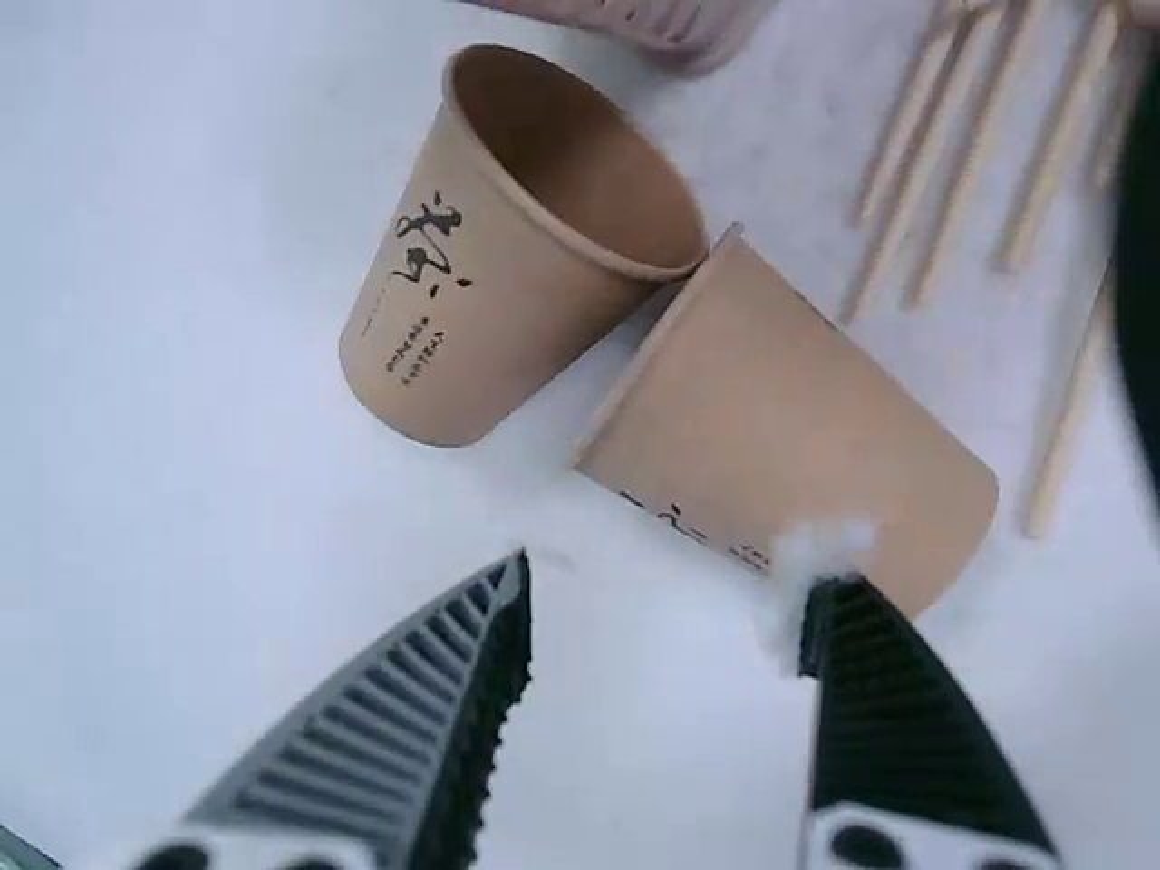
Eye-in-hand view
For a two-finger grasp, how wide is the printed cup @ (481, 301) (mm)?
About 59 mm.

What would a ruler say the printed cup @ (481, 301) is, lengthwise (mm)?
About 97 mm.

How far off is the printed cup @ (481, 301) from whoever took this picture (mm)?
About 184 mm.

